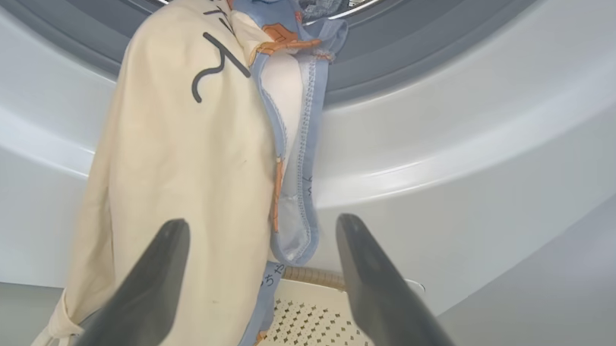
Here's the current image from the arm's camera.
Distance of the clothes at pixel column 175, row 146 from the lens? In centimetres, please. Approx. 19.9 centimetres
how about point column 176, row 20, is it farther than 40 centimetres from the camera
(Y/N) N
quick q: point column 388, row 150 farther from cam than point column 139, row 117? (Y/N) Y
In this picture, how far from the camera is point column 445, row 91? In centimetres, please. Approx. 23.4 centimetres
Need depth of point column 174, row 77 from the camera. In centimetres, please. Approx. 19.2 centimetres
Please report the distance between the lens and point column 172, row 96. In centimetres, please. Approx. 19.4 centimetres
